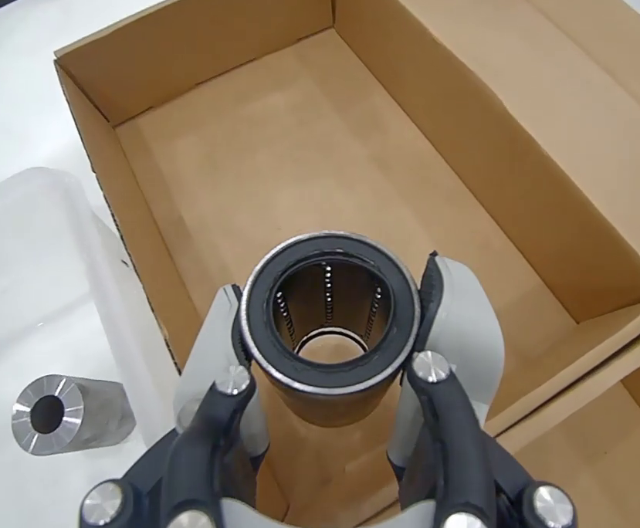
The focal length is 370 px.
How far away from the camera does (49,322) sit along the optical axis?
243 mm

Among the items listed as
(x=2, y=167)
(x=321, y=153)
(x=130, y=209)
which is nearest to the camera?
(x=130, y=209)

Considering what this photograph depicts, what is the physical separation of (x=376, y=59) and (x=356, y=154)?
3.10 inches

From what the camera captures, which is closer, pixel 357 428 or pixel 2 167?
pixel 357 428

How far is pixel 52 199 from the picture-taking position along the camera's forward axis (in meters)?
0.18

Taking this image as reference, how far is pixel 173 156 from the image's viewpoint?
11.21 inches

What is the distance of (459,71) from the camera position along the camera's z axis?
0.21 meters

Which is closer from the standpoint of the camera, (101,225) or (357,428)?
(101,225)

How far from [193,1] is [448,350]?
0.28 meters

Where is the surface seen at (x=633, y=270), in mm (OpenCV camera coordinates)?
(150, 3, 163)

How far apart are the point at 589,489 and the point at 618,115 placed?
0.830ft

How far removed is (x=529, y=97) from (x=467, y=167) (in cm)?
5.4

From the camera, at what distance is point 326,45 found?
31.2 centimetres

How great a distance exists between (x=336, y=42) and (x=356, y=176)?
0.13 m

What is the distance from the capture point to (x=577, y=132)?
0.663ft

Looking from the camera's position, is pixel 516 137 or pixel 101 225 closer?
pixel 101 225

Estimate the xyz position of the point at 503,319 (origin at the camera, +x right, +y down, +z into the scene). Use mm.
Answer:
(111, 35, 216)

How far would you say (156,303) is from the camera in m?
0.18

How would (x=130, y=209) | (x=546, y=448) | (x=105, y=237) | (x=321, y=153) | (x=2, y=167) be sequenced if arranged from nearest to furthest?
1. (x=105, y=237)
2. (x=546, y=448)
3. (x=130, y=209)
4. (x=321, y=153)
5. (x=2, y=167)

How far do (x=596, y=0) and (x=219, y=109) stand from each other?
354mm

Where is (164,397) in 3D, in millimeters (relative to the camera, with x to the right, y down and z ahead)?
(-58, 49, 133)

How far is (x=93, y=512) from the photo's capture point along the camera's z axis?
6.5 centimetres

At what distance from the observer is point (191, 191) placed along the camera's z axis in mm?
272
